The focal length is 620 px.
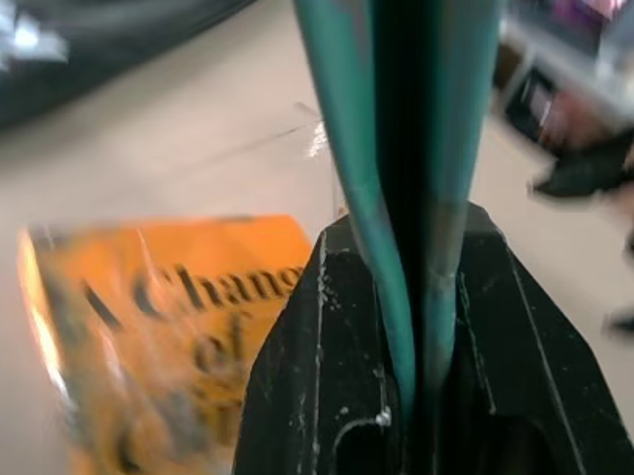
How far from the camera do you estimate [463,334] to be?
2.49 inches

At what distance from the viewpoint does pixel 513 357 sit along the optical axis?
2.40 inches

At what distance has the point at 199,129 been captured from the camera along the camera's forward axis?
42.5 centimetres

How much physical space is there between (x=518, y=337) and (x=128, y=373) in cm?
20.3

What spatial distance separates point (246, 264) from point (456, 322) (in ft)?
0.810

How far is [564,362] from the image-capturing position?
61 mm

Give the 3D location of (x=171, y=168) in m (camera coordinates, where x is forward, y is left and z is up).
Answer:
(0.380, 0.090, 0.043)

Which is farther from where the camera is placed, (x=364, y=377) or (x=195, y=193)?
(x=195, y=193)

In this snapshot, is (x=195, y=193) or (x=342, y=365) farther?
(x=195, y=193)

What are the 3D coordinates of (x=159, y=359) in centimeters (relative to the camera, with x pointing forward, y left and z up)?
(24.8, 6.2, -4.8)

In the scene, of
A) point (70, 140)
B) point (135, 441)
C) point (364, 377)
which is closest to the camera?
point (364, 377)

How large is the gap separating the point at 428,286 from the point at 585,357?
0.69 inches

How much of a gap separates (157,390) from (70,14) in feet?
0.935

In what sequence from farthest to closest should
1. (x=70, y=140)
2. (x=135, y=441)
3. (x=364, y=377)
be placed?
(x=70, y=140), (x=135, y=441), (x=364, y=377)

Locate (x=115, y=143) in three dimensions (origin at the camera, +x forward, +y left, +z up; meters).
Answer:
(0.371, 0.121, 0.057)

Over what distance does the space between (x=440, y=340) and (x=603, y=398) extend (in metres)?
0.017

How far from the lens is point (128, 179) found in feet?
1.158

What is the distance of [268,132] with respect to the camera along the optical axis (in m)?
0.464

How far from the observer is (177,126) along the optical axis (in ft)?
1.358

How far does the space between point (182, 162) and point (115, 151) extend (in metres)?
0.043

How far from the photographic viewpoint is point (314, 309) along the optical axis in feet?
0.219

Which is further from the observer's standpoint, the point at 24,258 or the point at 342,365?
the point at 24,258

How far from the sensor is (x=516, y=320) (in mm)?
64
